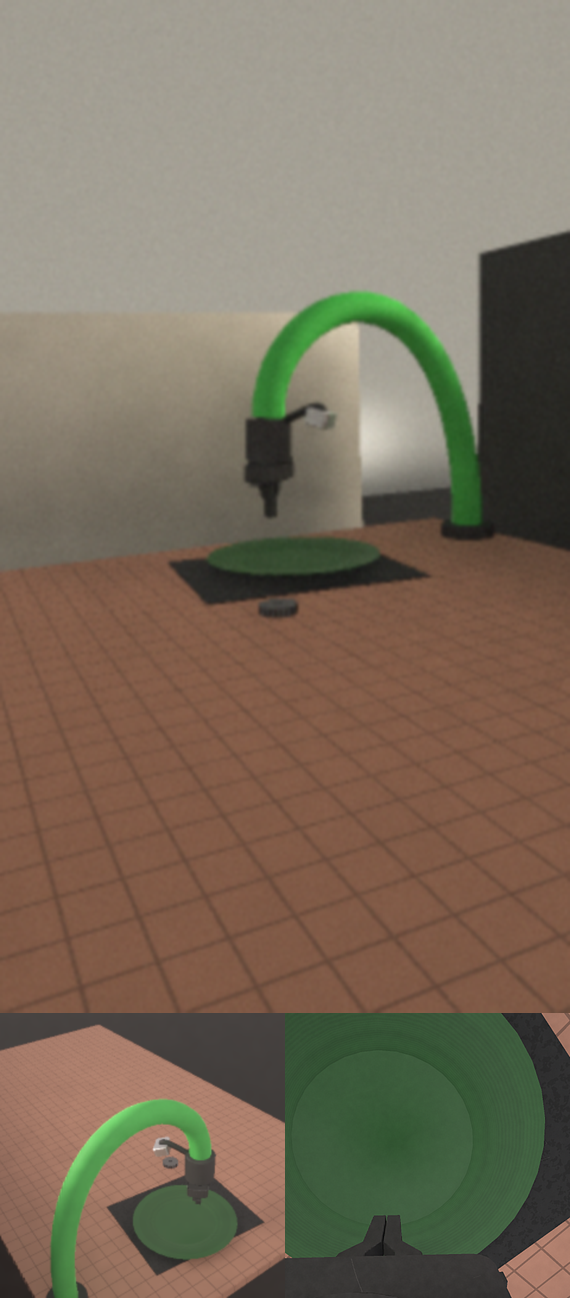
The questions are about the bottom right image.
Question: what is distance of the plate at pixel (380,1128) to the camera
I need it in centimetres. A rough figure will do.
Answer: 20 centimetres, roughly.

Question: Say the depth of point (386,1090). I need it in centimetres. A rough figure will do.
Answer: Somewhere near 19 centimetres.

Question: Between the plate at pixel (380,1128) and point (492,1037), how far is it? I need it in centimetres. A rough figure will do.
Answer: ~11 centimetres

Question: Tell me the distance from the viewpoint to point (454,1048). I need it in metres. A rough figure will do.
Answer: The depth is 0.18 metres.

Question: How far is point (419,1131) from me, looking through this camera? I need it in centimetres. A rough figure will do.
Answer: It's 20 centimetres away.

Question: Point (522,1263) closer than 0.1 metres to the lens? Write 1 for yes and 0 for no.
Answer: 0

